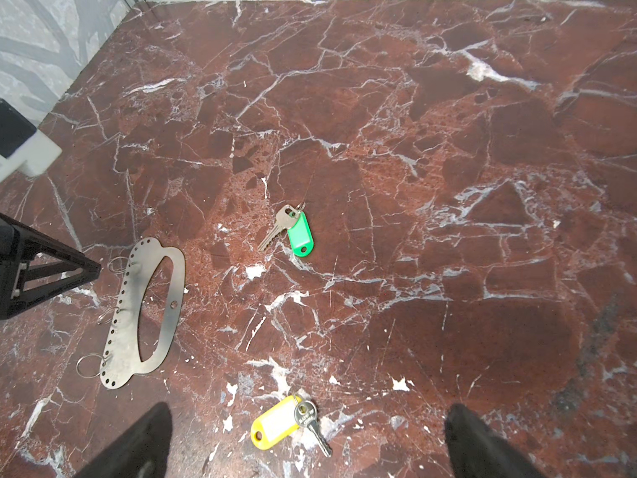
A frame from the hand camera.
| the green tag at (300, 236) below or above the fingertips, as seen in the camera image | Above |
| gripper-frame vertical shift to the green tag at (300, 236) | Down by 2 centimetres |
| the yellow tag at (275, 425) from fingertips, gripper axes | Left by 2 centimetres, then down by 12 centimetres, then forward by 8 centimetres |
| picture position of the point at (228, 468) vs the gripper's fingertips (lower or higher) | Lower |
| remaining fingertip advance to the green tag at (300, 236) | 19 centimetres |
